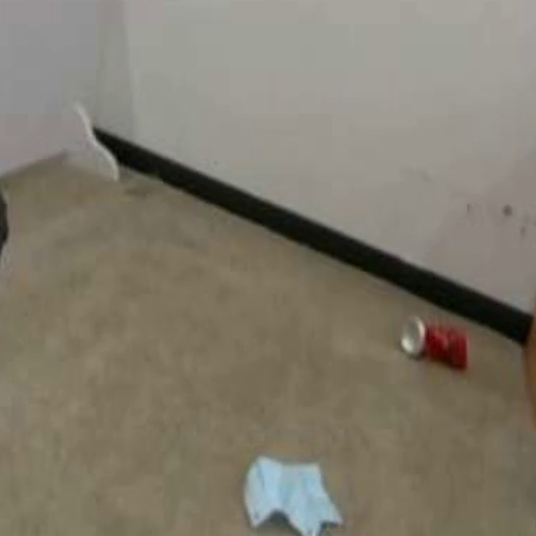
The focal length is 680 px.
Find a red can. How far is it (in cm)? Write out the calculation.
Pixel: (425, 339)
Opposite edges: (401, 333), (468, 350)
Apparent span = sqrt((468 - 401)**2 + (350 - 333)**2) = 69 px
Physical span ~ 12.3 cm
Distance = focal length * physical span / apparent span = 680 * 12.3 / 69 = 121.2 cm
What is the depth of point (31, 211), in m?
1.312
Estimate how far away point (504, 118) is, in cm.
138.9
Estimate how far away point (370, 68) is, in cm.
146.0
